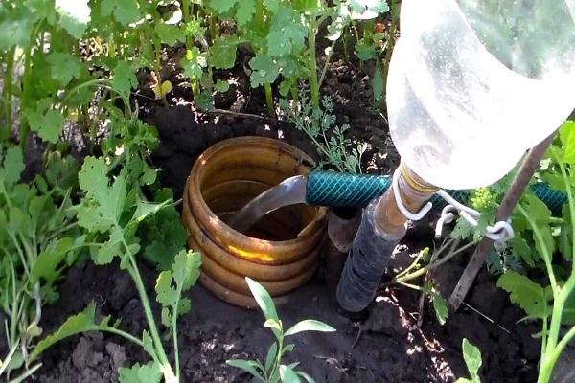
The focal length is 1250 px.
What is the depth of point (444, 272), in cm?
105.2
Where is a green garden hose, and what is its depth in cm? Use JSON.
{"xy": [379, 184], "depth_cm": 102.2}
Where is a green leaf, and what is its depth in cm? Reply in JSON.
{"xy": [73, 328], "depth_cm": 96.8}
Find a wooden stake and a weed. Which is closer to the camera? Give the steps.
Wooden stake: pixel (501, 215), depth ≈ 95.6 cm
Weed: pixel (326, 133), depth ≈ 114.6 cm
Compare the depths: 95.6 < 114.6
Answer: wooden stake
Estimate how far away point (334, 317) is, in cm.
105.5
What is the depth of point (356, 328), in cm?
104.4
